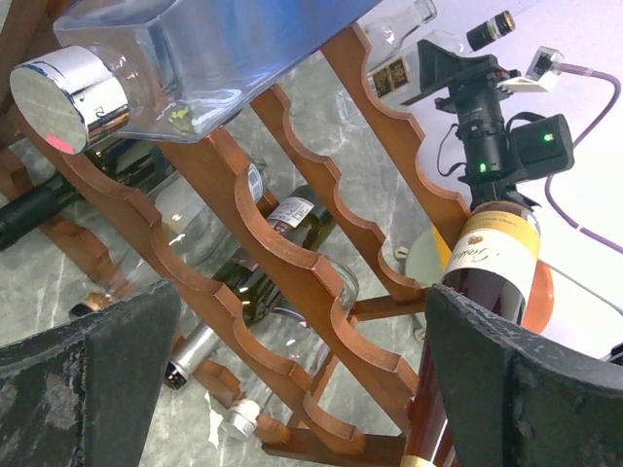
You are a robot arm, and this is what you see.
The camera sees point (64, 308) at a depth of 15.2 in.
Out of point (518, 383) and point (344, 401), closest to the camera is point (518, 383).
Taking depth into account, point (64, 308) and point (344, 401) are 15.3 in apart.
